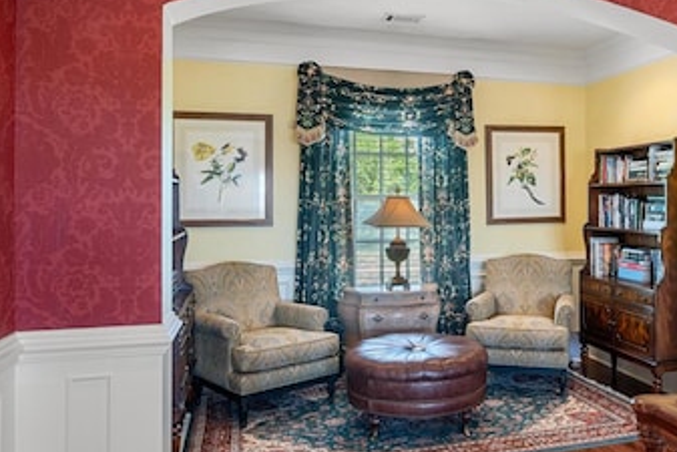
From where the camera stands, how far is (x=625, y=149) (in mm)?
4630

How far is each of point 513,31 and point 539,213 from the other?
1.61 m

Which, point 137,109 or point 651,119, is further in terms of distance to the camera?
point 651,119

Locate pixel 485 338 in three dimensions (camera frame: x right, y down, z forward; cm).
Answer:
(103, 79, 452)

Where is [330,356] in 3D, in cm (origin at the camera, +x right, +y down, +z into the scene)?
(-3, 87, 449)

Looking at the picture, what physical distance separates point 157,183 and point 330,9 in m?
2.54

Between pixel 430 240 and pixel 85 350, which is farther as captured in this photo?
pixel 430 240

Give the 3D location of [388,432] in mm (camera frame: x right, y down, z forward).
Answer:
(302, 1199, 3848)

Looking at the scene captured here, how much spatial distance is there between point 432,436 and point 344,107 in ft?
8.86

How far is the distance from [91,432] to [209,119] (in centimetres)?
307

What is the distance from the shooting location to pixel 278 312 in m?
4.88

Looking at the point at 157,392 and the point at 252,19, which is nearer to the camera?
the point at 157,392

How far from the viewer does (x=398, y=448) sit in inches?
141

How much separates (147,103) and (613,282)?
350 cm

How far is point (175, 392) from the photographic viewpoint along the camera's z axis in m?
3.40

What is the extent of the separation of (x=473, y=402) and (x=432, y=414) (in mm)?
265

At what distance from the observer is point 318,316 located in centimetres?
469

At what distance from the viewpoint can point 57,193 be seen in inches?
99.9

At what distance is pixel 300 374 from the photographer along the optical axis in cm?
433

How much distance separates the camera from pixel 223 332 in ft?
13.8

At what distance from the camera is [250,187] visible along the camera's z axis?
528cm
